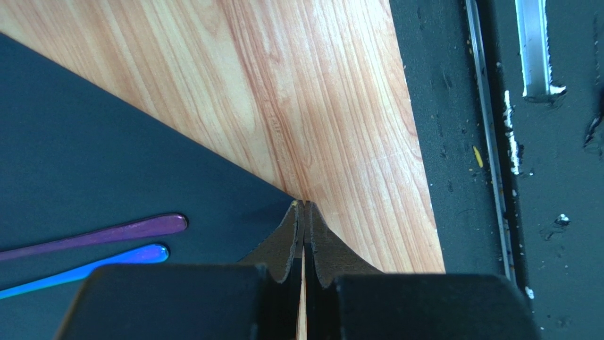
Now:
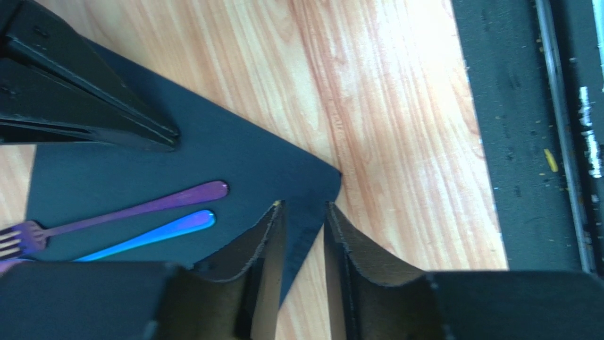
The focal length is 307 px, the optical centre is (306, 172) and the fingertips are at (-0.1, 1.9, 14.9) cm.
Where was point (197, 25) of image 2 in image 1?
[99, 9]
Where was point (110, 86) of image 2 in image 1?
out of view
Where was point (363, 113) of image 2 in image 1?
[302, 115]
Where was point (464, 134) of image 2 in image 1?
[403, 136]
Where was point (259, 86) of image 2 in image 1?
[183, 84]
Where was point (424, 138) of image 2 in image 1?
[365, 140]
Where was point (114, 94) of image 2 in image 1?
out of view
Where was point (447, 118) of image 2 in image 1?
[387, 120]
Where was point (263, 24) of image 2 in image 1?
[183, 13]
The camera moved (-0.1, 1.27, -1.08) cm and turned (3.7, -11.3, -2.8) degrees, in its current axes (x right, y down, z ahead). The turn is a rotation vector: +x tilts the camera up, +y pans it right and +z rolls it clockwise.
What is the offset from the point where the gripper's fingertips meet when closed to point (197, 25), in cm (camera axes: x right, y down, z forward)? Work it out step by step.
Match in image 1: (99, 9)
Lens distortion: small
Without the rotation = (99, 9) rotated by (-3.7, 11.3, 2.8) degrees = (189, 41)
Disparity in y = 41 − 25 = 16 px
Pixels from centre = 41 − 172 = -131 px
Depth = (focal length × move down − pixels from centre × move ahead) ÷ disparity = (307 × 1.27 − (-131) × (-1.08)) ÷ 16 = (389.89 − 141.48) ÷ 16 = 248.41 ÷ 16 = 15.5 cm
Right of the camera = (x − centre x) × depth ÷ focal length = (197 − 306) × 15.5 ÷ 307 = -5.5 cm
Down from the camera = (y − centre y) × depth ÷ focal length = (25 − 172) × 15.5 ÷ 307 = -7.4 cm
Offset = (right, down, depth) − fingertips = (-5.5, -7.4, 15.5) − (-0.1, 1.9, 14.9) = (-5.4, -9.3, 0.6) cm
Is that point where the fingertips would close? no
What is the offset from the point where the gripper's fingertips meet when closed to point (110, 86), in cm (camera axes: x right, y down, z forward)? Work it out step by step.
Match in image 1: out of view, so can't triangulate
Estimated depth ≈ 14.5 cm
Right of the camera = (x − centre x) × depth ÷ focal length = (110 − 306) × 14.5 ÷ 307 = -9.3 cm
Down from the camera = (y − centre y) × depth ÷ focal length = (86 − 172) × 14.5 ÷ 307 = -4.1 cm
Offset = (right, down, depth) − fingertips = (-9.3, -4.1, 14.5) − (-0.1, 1.9, 14.9) = (-9.2, -6.0, -0.4) cm
Is that point where the fingertips would close? no
